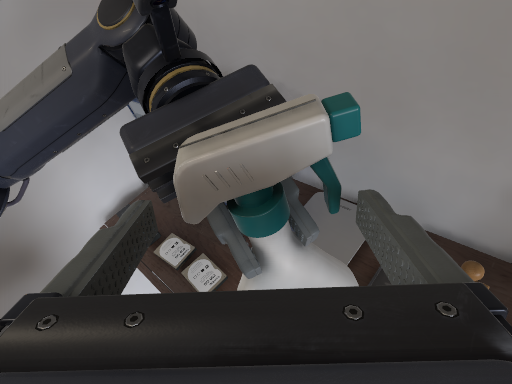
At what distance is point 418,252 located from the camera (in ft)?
0.344

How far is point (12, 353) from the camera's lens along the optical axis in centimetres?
6.2

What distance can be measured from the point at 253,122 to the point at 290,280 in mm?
110

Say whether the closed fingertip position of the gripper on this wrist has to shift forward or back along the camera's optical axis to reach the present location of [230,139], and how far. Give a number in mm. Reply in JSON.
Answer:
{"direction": "back", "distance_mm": 31}

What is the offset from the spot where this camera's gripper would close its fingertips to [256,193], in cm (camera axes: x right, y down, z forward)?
(0.1, -1.0, -1.4)

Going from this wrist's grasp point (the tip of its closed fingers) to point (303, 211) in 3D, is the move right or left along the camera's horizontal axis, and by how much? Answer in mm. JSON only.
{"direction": "right", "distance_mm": 30}

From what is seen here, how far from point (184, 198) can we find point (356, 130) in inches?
3.42

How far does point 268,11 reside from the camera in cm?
53.5

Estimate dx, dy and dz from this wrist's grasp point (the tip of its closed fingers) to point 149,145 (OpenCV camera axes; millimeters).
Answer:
(-70, -41, 33)

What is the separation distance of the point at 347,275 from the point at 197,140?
0.159 metres

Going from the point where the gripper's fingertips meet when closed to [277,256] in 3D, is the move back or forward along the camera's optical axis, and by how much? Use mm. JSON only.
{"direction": "forward", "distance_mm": 20}

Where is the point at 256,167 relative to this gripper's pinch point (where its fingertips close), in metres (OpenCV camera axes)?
(0.001, -0.022, -0.027)

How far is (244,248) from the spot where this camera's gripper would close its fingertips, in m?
0.028

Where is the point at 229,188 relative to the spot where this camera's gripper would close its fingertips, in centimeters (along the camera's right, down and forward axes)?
(-1.2, -1.2, -2.0)

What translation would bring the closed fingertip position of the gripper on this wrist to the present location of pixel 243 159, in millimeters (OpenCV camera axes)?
(-5, -25, -31)

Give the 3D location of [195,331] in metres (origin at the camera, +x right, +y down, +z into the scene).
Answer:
(-0.013, 0.031, 0.065)

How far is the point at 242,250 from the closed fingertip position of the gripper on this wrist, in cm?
2.9

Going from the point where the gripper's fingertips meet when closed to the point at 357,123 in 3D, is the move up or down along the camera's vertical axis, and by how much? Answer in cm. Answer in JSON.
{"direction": "up", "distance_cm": 4.1}

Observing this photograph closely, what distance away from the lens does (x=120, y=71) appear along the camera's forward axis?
0.270m

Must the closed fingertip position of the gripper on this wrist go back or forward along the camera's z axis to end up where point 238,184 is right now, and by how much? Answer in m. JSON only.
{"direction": "back", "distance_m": 0.021}
